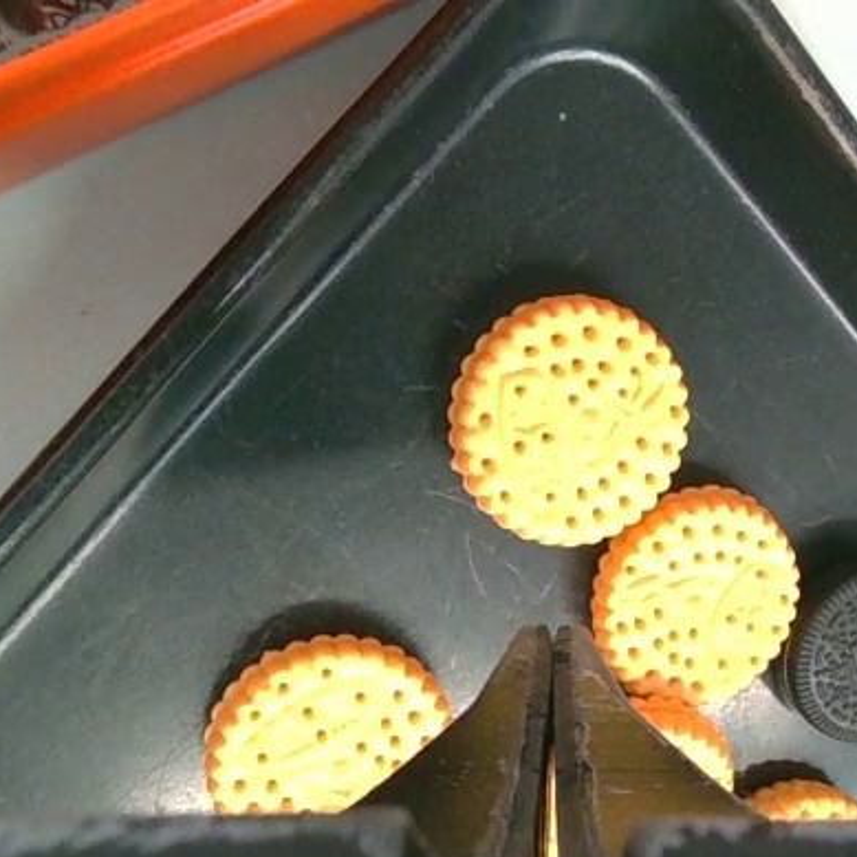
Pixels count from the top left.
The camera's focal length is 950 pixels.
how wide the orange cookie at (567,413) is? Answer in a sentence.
Side to side, the width of the orange cookie at (567,413) is about 4.7 centimetres.
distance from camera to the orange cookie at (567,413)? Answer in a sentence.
From the viewpoint of this photo, the orange cookie at (567,413) is 18.2 centimetres away.
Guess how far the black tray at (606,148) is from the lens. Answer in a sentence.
The z-distance from the camera to the black tray at (606,148) is 18.2 centimetres.
